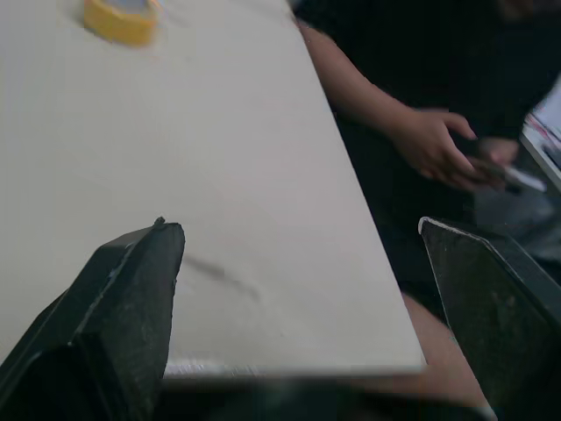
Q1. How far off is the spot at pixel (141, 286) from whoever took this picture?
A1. Looking through the camera, the spot at pixel (141, 286) is about 6.7 centimetres away.

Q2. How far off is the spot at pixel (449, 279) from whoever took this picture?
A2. Looking through the camera, the spot at pixel (449, 279) is about 8.8 centimetres away.

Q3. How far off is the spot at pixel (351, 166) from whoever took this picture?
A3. Looking through the camera, the spot at pixel (351, 166) is about 26.0 centimetres away.

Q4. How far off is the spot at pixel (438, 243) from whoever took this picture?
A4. Looking through the camera, the spot at pixel (438, 243) is about 9.3 centimetres away.

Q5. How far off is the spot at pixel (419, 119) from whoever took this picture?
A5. Looking through the camera, the spot at pixel (419, 119) is about 50.7 centimetres away.

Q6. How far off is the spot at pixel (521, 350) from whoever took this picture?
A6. Looking through the camera, the spot at pixel (521, 350) is about 6.2 centimetres away.

